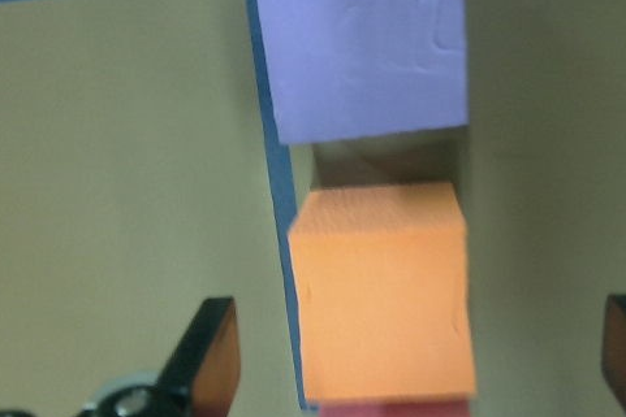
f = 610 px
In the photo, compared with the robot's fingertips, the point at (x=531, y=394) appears lower.
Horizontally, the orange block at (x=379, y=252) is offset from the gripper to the left.
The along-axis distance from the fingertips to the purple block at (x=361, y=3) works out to 35 mm.
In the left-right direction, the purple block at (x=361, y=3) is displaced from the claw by 17 mm left.
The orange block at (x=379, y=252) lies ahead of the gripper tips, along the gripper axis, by 40 mm.
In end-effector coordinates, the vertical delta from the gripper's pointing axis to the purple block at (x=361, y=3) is 79 mm up.
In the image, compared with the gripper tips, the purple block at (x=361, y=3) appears higher.
